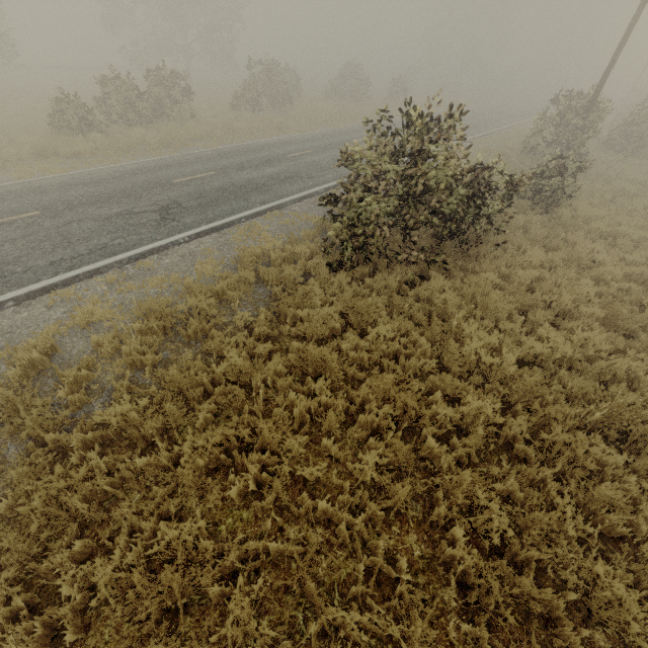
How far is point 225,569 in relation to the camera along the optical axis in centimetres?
342

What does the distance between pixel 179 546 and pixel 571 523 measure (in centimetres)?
422

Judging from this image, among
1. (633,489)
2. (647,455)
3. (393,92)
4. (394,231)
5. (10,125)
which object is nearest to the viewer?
(633,489)

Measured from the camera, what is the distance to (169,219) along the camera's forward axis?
929cm

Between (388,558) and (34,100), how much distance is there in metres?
32.7

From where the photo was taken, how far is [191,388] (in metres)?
5.22

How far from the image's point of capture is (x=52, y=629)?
3.11 meters

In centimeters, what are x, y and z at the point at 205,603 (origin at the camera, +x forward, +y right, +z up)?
(331, -121, -286)

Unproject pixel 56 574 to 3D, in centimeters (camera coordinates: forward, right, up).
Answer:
(333, -275, -258)

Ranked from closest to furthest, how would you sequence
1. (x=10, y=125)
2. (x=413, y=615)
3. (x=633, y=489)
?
(x=413, y=615) < (x=633, y=489) < (x=10, y=125)

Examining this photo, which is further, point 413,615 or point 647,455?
point 647,455

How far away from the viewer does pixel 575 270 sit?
8.61 metres

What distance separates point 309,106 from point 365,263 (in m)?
27.6

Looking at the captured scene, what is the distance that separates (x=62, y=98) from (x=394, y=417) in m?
20.4

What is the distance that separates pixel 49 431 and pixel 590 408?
7.88 meters

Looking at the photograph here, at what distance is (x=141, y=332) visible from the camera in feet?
19.2

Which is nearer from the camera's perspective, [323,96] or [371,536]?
[371,536]

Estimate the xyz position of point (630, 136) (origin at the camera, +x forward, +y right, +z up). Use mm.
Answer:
(19953, 18862, 11567)

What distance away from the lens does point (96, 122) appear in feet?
53.4

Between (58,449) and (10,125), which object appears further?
(10,125)

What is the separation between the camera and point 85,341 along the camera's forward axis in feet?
18.8

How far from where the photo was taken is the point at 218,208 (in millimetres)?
10141
